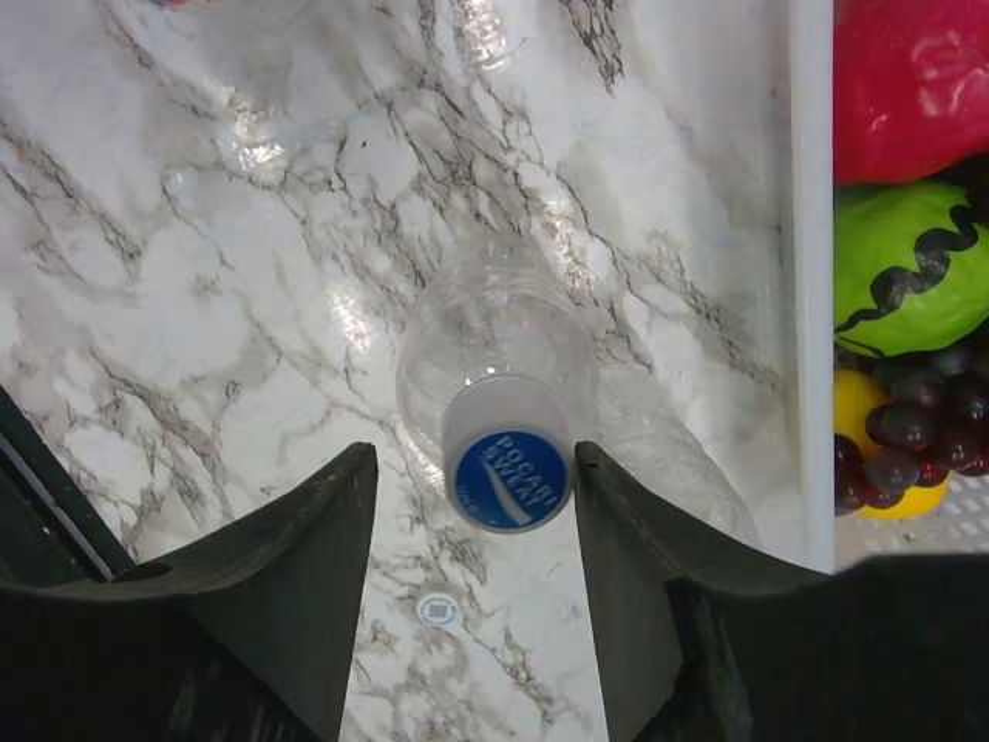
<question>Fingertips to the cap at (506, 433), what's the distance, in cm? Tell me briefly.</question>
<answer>From the fingertips, the distance to the cap at (506, 433) comes to 2.4 centimetres.</answer>
